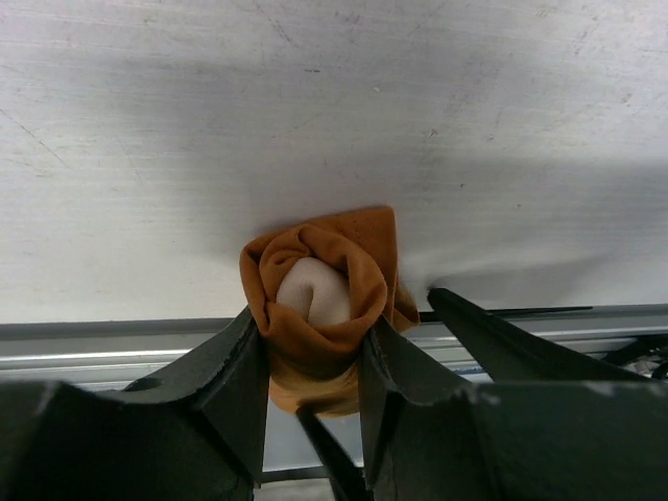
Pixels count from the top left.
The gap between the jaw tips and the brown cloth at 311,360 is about three centimetres.
